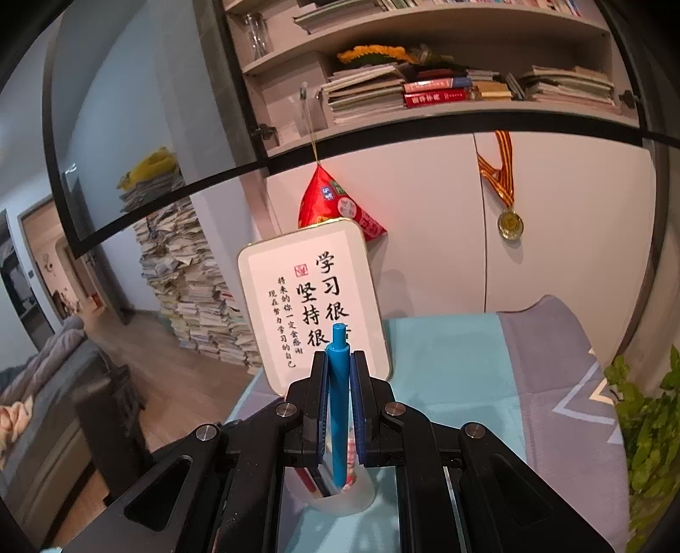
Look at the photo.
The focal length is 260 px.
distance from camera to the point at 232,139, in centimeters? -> 53.2 cm.
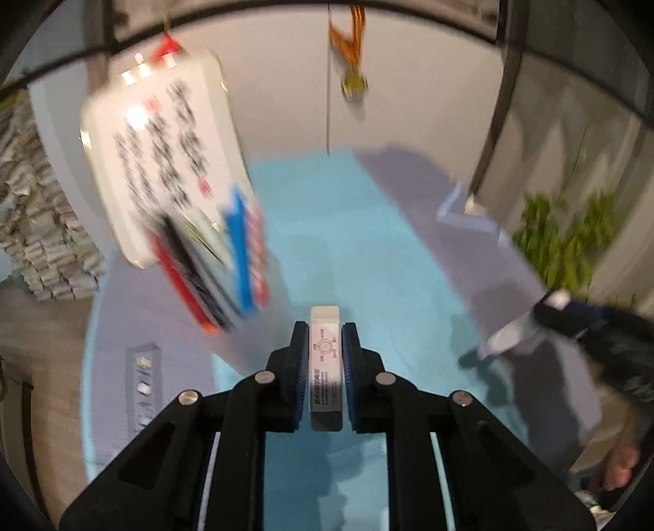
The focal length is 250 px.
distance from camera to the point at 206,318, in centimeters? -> 15.4 cm.
